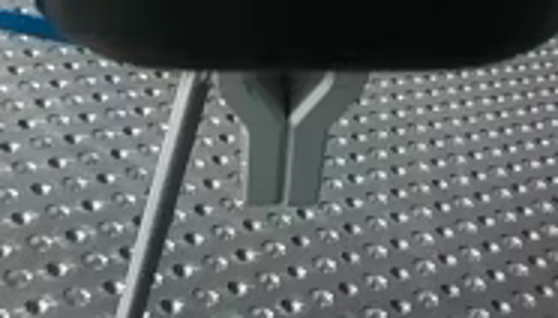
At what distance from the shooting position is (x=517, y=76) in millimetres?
572

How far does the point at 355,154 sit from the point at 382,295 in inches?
4.01

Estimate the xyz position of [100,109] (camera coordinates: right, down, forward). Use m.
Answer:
(-0.079, -0.022, 0.397)

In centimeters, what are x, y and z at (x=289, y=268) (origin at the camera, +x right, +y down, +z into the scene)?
(0.4, 4.1, 34.4)

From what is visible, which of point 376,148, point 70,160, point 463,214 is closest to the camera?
point 70,160

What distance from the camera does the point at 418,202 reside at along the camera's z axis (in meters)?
0.41

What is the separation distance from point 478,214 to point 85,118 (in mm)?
180

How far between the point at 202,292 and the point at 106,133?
0.325ft

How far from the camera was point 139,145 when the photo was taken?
0.38 m

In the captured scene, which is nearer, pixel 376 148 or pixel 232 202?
pixel 232 202

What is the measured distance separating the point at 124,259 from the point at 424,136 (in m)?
0.20

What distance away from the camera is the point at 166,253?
0.33 m

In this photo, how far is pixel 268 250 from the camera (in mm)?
352

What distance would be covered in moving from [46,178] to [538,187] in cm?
24.7

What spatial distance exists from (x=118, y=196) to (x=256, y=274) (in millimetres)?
62

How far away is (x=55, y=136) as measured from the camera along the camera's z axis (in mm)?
368

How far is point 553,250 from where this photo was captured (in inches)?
16.16

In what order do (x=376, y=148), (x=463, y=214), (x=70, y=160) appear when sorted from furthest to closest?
(x=376, y=148)
(x=463, y=214)
(x=70, y=160)

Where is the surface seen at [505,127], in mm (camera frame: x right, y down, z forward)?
(122, -17, 505)

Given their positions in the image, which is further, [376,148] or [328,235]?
[376,148]

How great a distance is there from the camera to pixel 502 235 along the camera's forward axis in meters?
0.41

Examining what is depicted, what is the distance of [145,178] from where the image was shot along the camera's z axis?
364 mm
